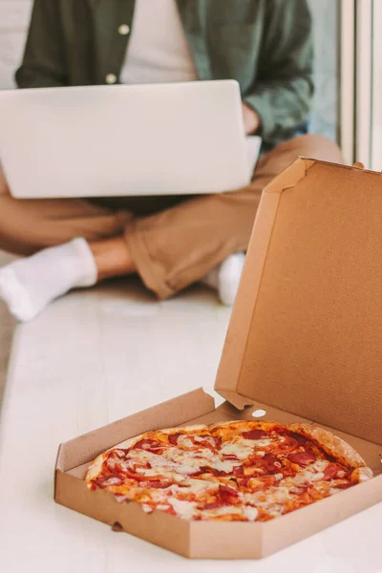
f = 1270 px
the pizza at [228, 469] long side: 0.3 m
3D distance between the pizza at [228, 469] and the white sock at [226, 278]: 0.9 m
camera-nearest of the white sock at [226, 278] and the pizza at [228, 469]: the pizza
